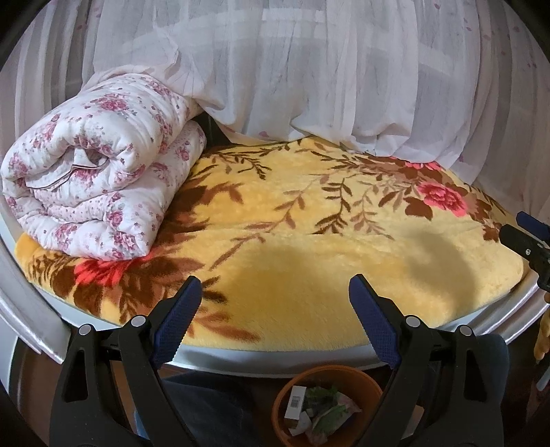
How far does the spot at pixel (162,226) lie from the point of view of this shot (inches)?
Approximately 14.7 in.
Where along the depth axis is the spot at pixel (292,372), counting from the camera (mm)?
Somewhere near 447 mm.
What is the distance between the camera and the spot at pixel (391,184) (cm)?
Estimated at 52.8 cm.
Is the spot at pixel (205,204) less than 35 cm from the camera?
No
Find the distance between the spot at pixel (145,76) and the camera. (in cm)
The spot at pixel (145,76) sits about 34.0 cm away.
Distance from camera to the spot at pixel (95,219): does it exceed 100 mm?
Yes
